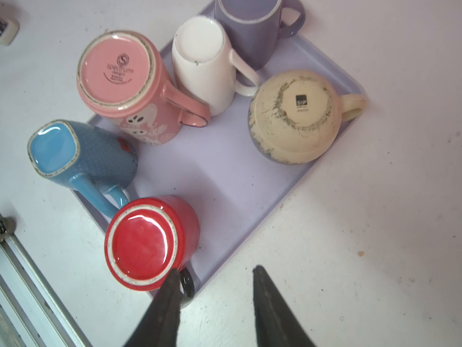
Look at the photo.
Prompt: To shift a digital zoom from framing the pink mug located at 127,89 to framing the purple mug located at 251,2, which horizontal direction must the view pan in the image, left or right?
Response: right

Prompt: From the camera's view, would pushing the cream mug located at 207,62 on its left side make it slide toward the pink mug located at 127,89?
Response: no

